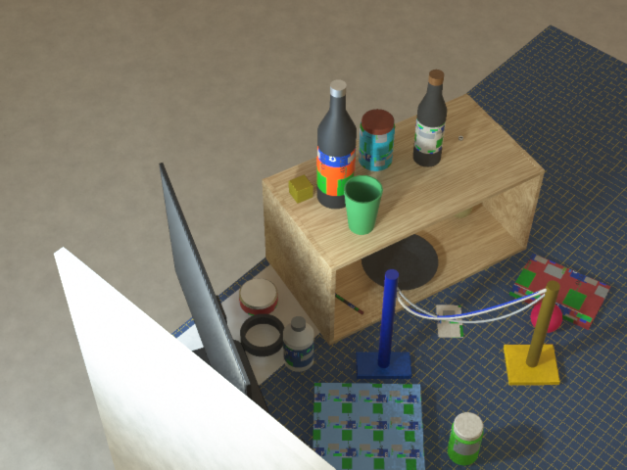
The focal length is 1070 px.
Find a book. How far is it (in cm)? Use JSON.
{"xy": [573, 293], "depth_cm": 236.4}
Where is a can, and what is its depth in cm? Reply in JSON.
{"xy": [258, 297], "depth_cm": 232.4}
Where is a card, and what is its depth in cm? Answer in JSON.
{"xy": [449, 326], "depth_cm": 231.9}
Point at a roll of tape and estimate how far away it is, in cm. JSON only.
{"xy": [262, 320], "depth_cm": 231.2}
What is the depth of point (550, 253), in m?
2.455
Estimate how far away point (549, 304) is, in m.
2.068
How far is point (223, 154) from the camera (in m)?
3.869
